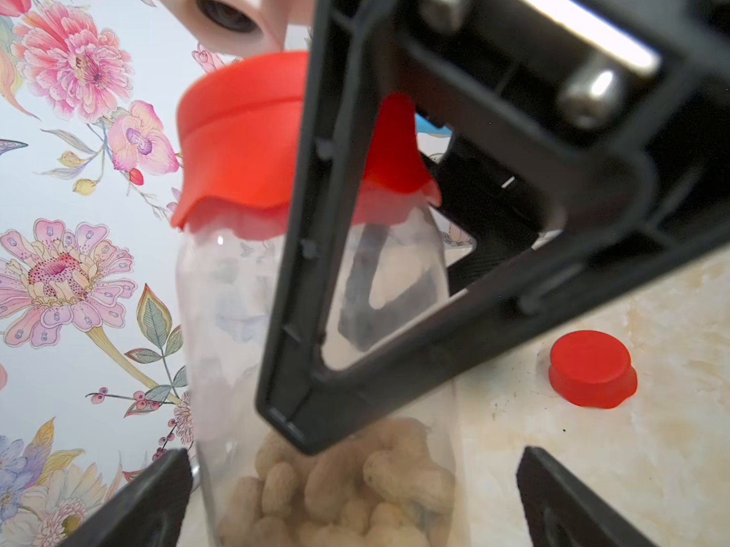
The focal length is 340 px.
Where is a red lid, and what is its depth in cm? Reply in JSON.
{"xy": [591, 373], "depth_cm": 31.6}
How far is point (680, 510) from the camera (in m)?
0.243
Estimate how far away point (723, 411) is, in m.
0.276
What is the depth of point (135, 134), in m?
0.480
